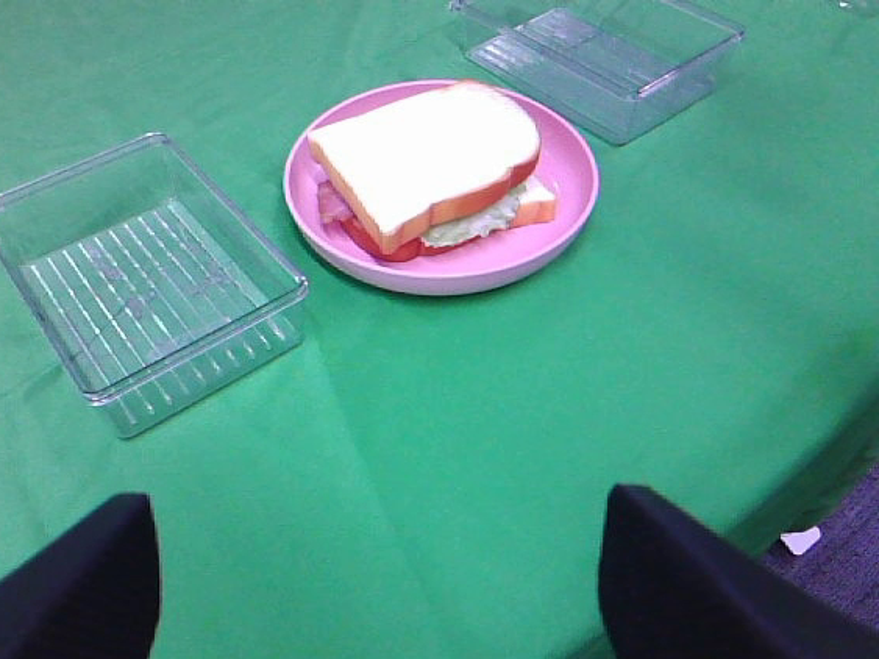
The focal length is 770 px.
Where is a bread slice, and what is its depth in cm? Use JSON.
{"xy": [427, 160], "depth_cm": 49.1}
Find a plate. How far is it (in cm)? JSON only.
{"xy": [498, 258], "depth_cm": 50.1}
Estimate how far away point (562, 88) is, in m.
0.596
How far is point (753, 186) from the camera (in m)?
0.547
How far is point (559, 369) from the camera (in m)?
0.449
